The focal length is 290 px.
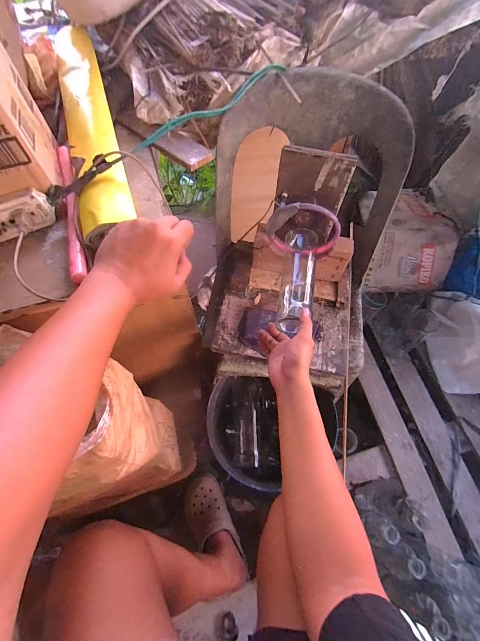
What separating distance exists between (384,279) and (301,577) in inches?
34.07

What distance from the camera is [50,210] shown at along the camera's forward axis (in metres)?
0.41

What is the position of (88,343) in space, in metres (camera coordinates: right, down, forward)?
(-0.132, 0.020, 0.255)

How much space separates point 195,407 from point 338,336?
21.98 inches

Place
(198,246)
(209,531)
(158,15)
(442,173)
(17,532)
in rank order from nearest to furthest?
(17,532), (158,15), (209,531), (442,173), (198,246)

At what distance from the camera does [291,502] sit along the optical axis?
1.313 ft

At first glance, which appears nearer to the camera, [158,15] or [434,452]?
[158,15]

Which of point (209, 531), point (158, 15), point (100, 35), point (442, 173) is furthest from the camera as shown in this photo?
point (442, 173)

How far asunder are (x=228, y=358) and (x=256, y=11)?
2.240 ft

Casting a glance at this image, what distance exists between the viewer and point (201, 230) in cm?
136.5

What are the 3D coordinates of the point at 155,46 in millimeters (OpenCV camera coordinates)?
(-157, -505, 540)

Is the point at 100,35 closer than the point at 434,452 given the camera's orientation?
Yes

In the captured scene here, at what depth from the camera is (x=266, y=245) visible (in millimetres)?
640

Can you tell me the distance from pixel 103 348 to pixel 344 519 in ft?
1.15

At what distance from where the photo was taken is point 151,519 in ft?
2.76

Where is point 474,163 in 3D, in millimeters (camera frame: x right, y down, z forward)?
(712, -478, 888)

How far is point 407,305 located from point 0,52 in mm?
1013

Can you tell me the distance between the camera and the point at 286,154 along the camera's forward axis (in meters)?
0.55

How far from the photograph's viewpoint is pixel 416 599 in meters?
0.63

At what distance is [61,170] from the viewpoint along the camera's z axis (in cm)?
45.6

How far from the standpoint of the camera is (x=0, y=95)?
320 millimetres

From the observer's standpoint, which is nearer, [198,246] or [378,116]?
[378,116]

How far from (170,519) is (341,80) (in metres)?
1.15
